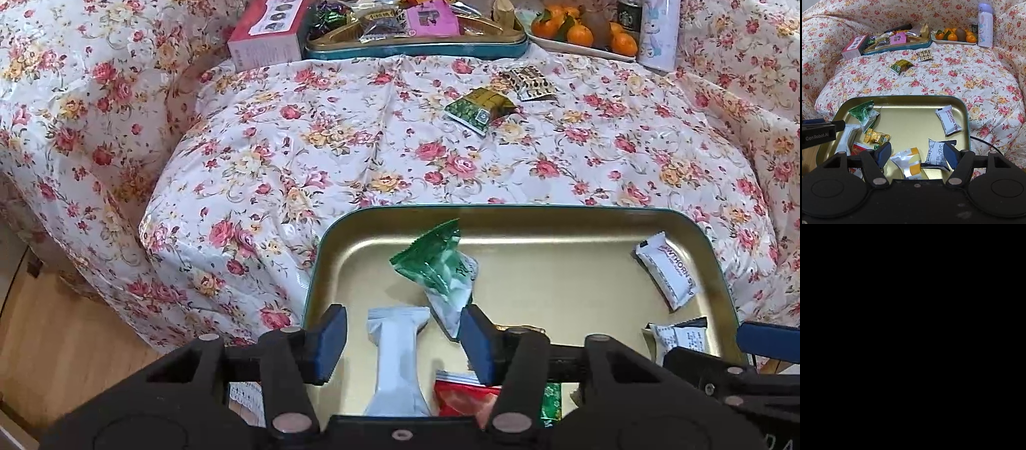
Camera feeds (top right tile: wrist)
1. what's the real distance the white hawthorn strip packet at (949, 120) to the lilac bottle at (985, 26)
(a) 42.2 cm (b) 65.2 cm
a
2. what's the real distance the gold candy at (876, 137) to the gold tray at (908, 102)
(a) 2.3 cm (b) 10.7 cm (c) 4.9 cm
b
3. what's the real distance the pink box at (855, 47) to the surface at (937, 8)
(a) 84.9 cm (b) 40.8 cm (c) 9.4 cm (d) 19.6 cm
b
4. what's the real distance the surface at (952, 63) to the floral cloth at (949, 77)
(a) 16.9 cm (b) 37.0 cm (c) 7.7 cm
c
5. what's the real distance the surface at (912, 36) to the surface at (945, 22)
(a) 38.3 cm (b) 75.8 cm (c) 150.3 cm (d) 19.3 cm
d
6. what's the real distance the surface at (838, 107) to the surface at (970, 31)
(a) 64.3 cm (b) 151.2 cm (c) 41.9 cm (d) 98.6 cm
a
